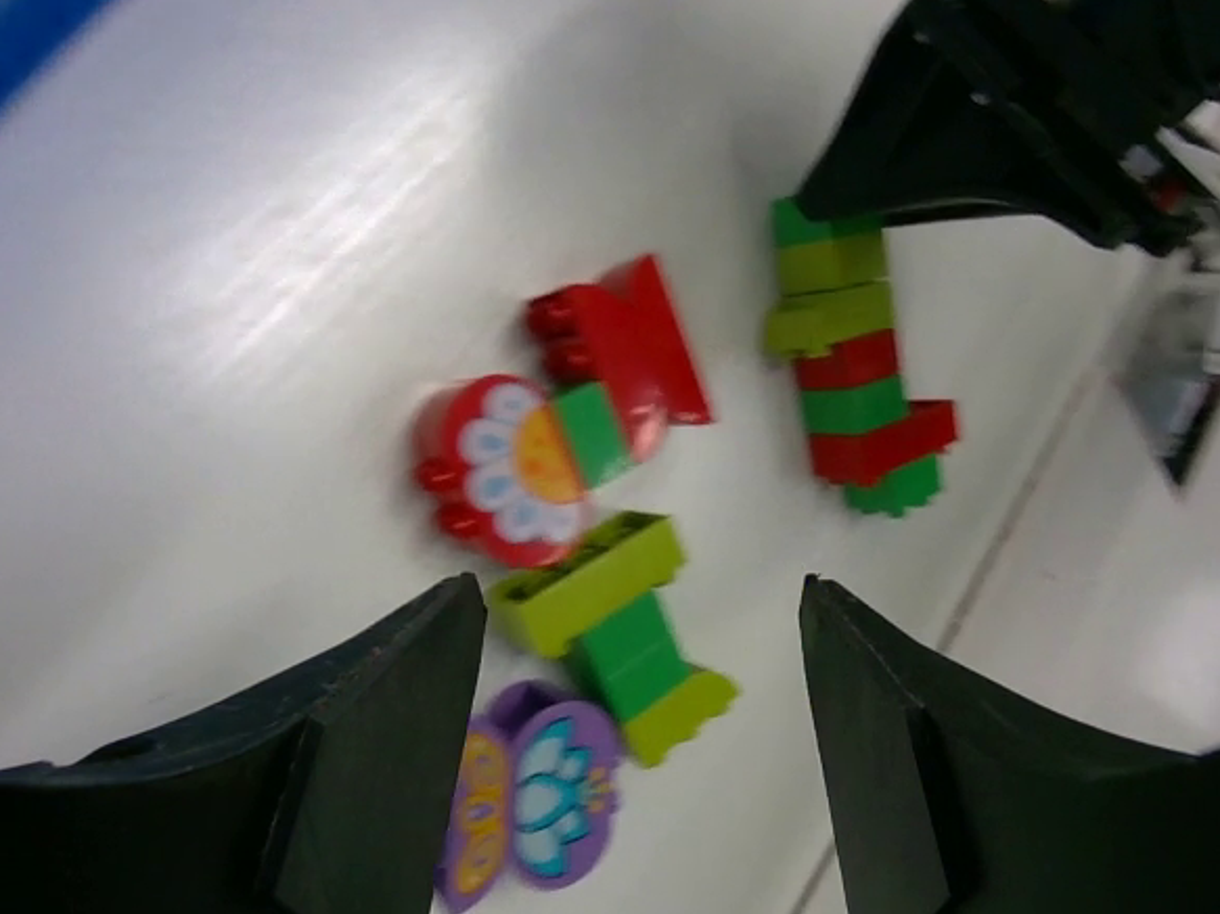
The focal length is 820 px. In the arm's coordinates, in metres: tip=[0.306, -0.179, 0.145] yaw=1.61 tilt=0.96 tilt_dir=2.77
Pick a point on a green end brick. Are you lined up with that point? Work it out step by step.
Green end brick: at (586, 413)
Going straight down, the gripper lands at: (440, 547)
Gap right in the image ≈ 0.040 m
Gap up in the image ≈ 0.043 m
Image right, in the arm's axes = (cos(yaw), sin(yaw)) = (cos(1.61), sin(1.61)) = (-0.039, 0.999)
Image up, in the arm's axes = (-sin(yaw), cos(yaw)) = (-0.999, -0.039)
Move = gap right * image right + gap up * image up = 0.040 * (-0.039, 0.999) + 0.043 * (-0.999, -0.039) = (-0.045, 0.038) m
New position = tip + move = (0.306, -0.179) + (-0.045, 0.038) = (0.261, -0.141) m
Length of the move = sqrt((-0.045)^2 + 0.038^2) = 0.059 m
Lined up (within 0.02 m)? 0.059 >= 0.02, so no
